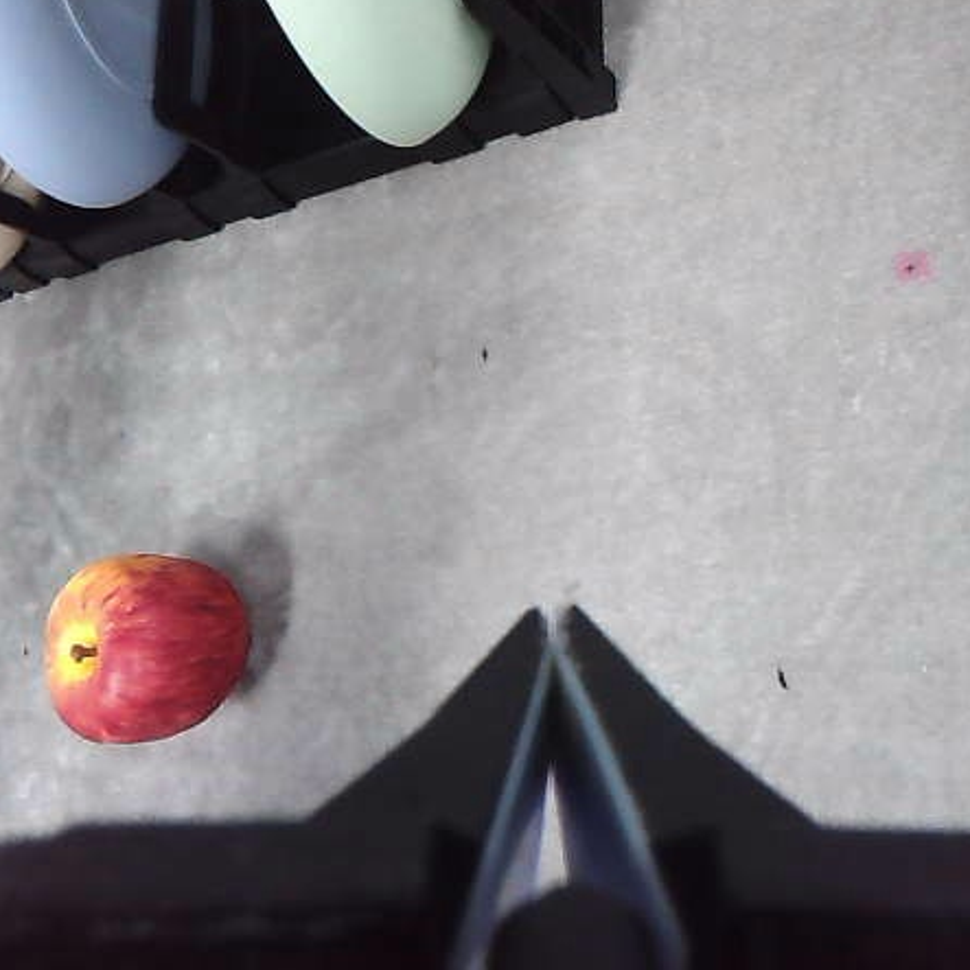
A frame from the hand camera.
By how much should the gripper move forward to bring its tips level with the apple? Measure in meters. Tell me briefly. Looks like 0.209 metres.
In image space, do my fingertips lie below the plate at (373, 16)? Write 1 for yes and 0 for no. 1.
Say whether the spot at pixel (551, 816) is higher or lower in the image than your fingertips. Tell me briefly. The spot at pixel (551, 816) is lower in the image.
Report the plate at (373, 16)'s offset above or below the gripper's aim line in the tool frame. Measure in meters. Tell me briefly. Move 0.083 metres up.
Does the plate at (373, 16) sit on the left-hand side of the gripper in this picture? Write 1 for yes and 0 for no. 1
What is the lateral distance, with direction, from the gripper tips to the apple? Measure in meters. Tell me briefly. 0.154 metres left.
